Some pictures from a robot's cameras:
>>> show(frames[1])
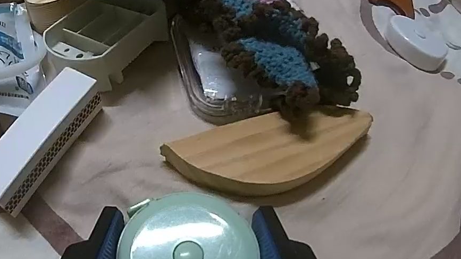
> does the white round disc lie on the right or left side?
right
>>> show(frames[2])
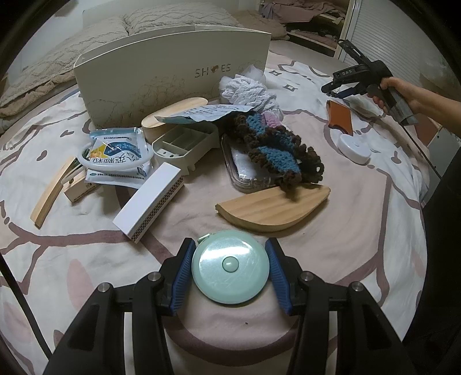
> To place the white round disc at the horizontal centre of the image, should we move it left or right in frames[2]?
left
